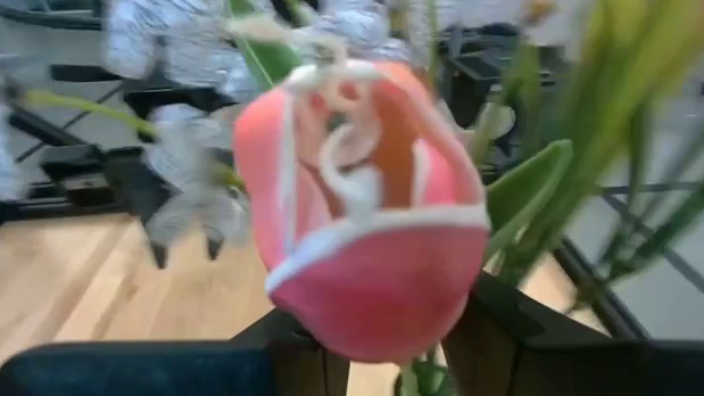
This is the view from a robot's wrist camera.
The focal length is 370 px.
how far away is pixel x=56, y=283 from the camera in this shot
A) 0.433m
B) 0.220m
A
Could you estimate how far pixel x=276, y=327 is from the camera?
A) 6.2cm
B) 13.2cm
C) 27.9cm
A
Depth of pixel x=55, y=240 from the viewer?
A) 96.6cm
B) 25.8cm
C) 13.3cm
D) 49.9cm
D
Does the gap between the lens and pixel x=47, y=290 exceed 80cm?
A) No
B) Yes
A
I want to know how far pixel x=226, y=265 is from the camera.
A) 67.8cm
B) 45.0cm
B
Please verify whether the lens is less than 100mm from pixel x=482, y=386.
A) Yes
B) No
A
